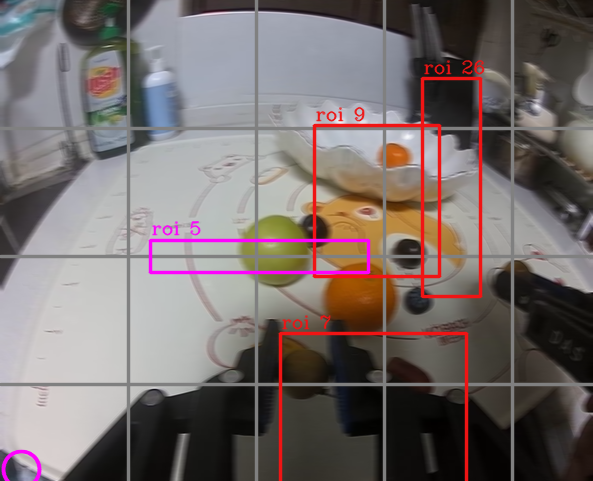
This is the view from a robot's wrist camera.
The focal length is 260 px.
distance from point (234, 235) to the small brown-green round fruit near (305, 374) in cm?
About 16.0 centimetres apart.
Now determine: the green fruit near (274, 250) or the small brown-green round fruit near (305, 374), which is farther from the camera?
That would be the green fruit.
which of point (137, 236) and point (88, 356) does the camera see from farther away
That would be point (137, 236).
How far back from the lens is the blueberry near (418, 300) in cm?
I'd say 17.2 centimetres.
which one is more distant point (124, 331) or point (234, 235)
Point (234, 235) sits farther back.
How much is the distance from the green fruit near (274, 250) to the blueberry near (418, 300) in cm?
Around 10.8 centimetres, point to point.
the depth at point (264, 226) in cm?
Approximately 17.0 centimetres.
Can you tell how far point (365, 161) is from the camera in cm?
Roughly 22.5 centimetres.
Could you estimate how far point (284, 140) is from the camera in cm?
Point (284, 140) sits about 28.8 centimetres away.
